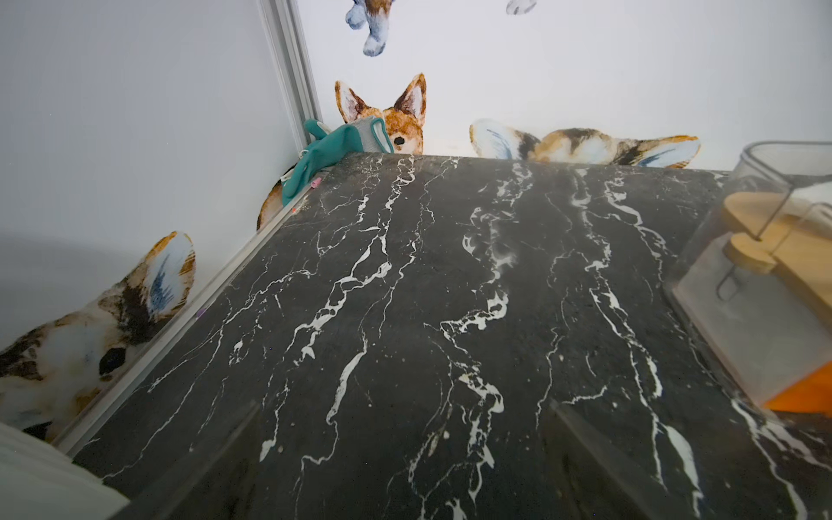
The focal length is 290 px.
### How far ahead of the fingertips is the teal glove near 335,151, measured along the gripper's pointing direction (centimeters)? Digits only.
39.4

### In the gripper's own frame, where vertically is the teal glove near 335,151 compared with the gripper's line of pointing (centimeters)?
2.0 up

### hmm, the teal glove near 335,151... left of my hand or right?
left

